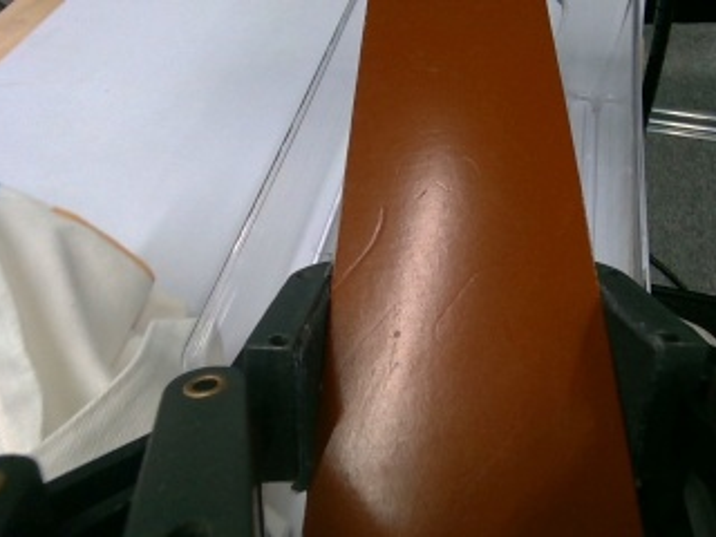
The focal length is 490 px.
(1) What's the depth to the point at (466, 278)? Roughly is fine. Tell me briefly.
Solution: Close to 9 cm.
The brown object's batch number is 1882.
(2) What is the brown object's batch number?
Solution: Batch number 1882
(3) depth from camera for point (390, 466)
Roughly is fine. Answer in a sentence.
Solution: I'd say 7 cm.
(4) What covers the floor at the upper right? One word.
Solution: Carpet
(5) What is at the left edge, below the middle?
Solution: It is a piece of cream-coloured fabric with a bit of orange edging.
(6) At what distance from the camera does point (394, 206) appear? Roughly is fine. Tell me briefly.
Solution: Roughly 10 cm.
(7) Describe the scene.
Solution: A dark gripper holds a long, smooth brown object with a few scratches or creases on its surface. Behind it is a clear plastic container on a white surface, with cream-coloured fabric at the left. Grey carpet and a black cable are visible at the right.
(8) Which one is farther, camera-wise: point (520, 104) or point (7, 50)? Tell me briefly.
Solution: Farther: point (7, 50)
